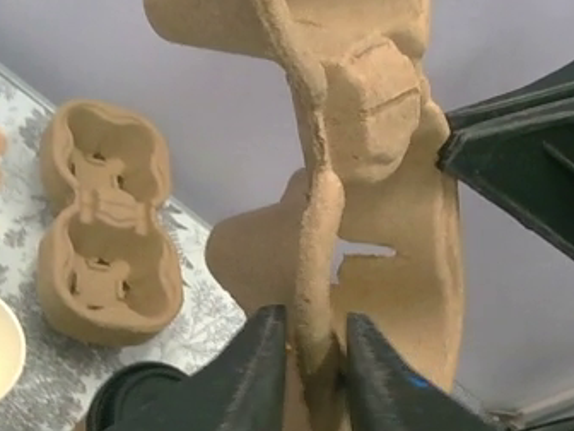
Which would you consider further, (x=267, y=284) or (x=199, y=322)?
(x=199, y=322)

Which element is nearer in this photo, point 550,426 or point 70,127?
point 70,127

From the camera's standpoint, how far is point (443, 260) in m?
0.209

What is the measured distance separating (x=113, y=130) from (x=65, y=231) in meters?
0.124

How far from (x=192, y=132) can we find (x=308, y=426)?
0.568 metres

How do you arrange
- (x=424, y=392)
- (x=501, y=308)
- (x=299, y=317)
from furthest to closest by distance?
(x=501, y=308)
(x=299, y=317)
(x=424, y=392)

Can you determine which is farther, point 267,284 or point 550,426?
point 550,426

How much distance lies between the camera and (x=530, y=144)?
20.9 cm

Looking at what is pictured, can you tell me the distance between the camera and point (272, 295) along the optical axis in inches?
6.09

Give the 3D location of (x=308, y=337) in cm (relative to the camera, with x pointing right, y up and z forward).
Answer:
(0.4, -2.5, 13.6)

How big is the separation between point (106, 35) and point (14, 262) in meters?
0.232

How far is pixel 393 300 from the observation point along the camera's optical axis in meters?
0.213

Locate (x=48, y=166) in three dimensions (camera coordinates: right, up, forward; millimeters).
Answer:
(-190, 39, 547)

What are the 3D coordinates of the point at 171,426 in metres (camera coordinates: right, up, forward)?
(-0.014, -0.026, 0.081)

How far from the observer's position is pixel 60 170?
21.10 inches

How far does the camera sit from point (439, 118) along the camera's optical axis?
0.646 ft

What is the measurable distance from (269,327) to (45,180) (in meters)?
0.471

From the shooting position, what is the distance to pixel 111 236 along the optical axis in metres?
0.548

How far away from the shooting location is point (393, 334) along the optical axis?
0.210 m

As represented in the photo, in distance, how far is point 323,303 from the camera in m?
0.138

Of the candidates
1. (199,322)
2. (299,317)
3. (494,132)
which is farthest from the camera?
(199,322)

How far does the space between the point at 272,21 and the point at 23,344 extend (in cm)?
34.8

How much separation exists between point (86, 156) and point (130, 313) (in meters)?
0.170
